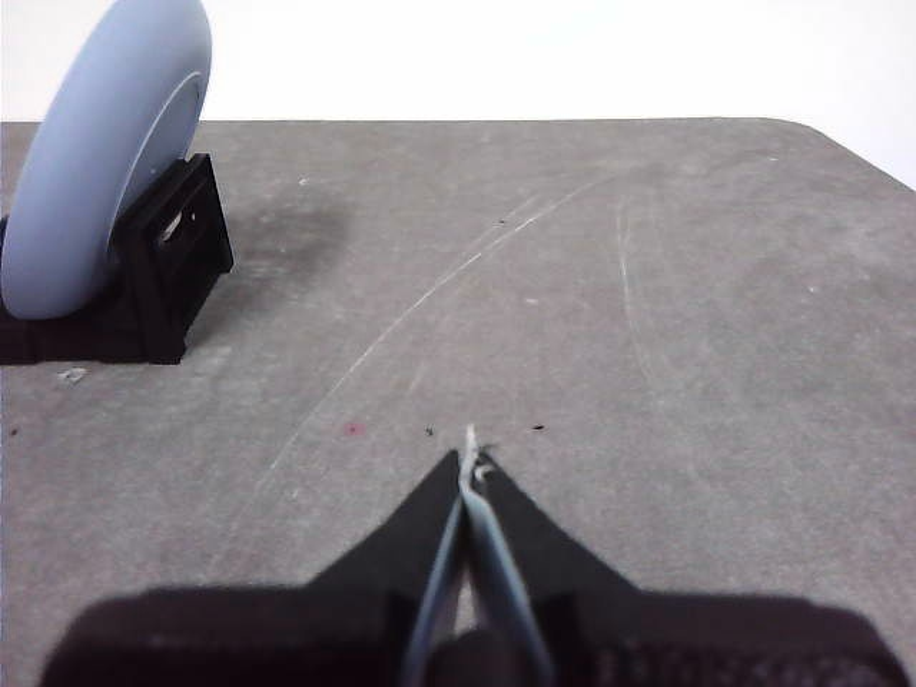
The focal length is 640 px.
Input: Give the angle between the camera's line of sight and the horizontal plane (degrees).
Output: 35
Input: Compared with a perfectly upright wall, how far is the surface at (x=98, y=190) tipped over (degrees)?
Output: 16
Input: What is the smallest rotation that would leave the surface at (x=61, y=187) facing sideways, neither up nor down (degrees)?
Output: 6
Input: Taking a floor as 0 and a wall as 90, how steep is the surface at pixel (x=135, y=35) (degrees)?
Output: 79
